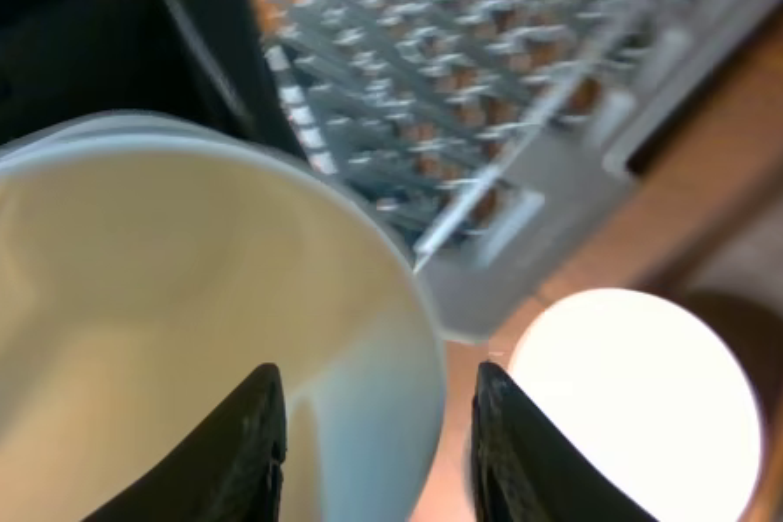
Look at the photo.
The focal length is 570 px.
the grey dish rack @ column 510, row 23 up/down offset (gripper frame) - up: 15 mm
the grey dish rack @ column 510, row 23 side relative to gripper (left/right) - right
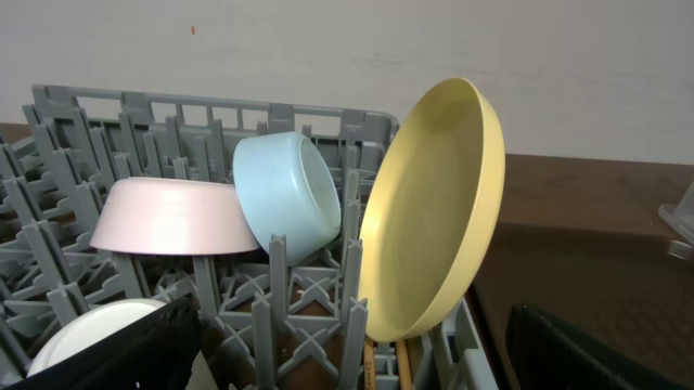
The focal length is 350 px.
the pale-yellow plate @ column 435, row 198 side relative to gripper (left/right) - right
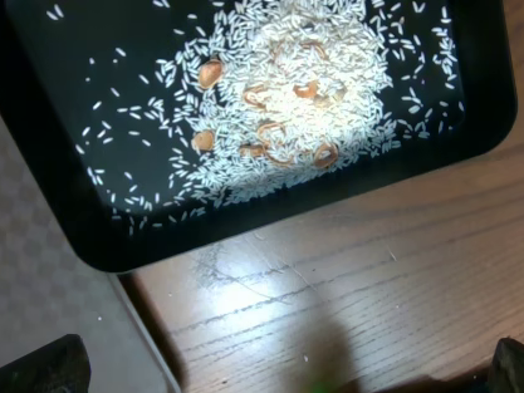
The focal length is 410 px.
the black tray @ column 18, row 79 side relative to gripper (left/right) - left
